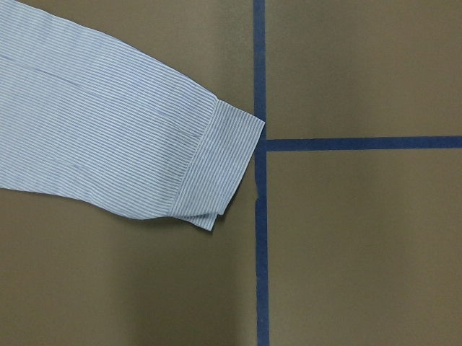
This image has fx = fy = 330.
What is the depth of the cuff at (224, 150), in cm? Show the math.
Actual span ~ 10.1 cm
Endpoints: (192, 222), (242, 111)
Span in pixels = sqrt((242 - 192)**2 + (222 - 111)**2) = 122 px
Depth = focal length * actual span / span in pixels = 330 * 10.1 / 122 = 27.3 cm
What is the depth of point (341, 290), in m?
0.267
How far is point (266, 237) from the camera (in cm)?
27.4
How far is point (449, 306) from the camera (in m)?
0.261
